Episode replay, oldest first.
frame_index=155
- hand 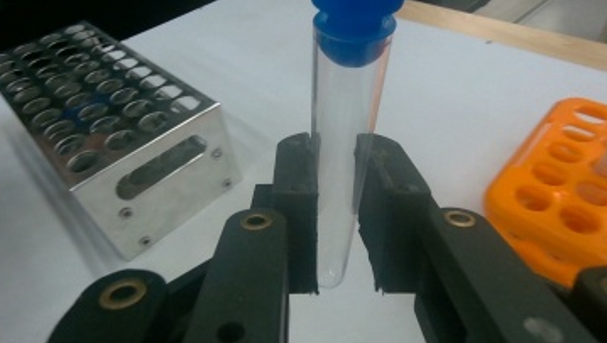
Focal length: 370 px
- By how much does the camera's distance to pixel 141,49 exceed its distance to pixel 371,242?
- 15.3 inches more distance.
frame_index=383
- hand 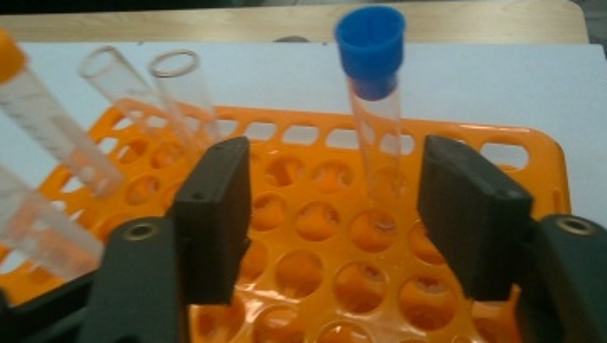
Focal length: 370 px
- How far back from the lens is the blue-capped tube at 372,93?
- It's about 3.8 inches away.
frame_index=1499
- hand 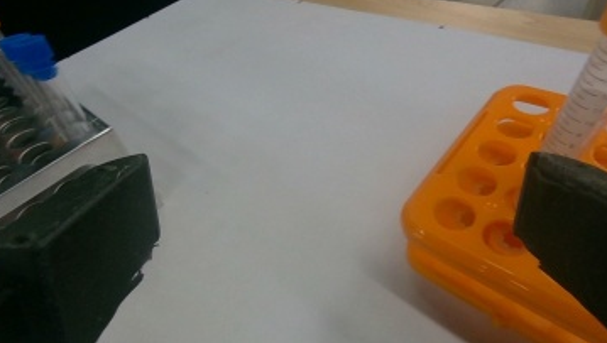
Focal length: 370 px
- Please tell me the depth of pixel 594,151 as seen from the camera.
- About 6.7 inches from the camera.
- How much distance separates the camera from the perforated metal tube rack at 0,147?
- I'd estimate 8.6 inches.
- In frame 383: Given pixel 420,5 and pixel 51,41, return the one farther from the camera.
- The more distant is pixel 51,41.
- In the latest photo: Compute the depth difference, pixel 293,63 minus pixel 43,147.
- 6.3 inches, approximately.
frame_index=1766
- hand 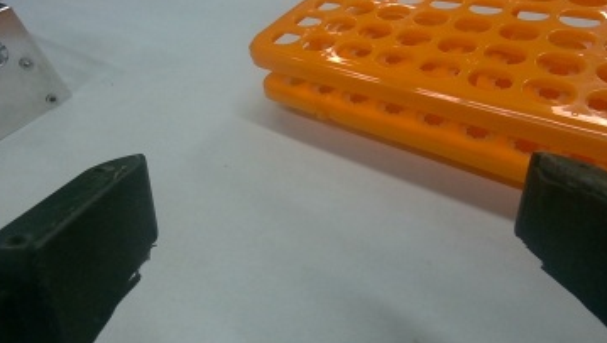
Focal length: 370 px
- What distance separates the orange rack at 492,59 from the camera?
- Estimated at 6.8 inches.
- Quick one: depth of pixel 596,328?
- Roughly 5.0 inches from the viewpoint.
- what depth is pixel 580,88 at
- Roughly 5.6 inches.
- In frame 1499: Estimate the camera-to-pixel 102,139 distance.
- Its depth is about 8.5 inches.
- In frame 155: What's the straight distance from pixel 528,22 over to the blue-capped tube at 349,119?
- The distance is about 86.5 inches.
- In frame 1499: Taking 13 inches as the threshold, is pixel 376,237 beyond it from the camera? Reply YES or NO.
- NO
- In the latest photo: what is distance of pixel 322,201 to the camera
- 7.3 inches.
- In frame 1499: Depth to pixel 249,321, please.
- Estimated at 7.7 inches.
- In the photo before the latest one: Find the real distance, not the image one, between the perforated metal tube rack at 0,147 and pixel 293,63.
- Best guess: 9.8 inches.
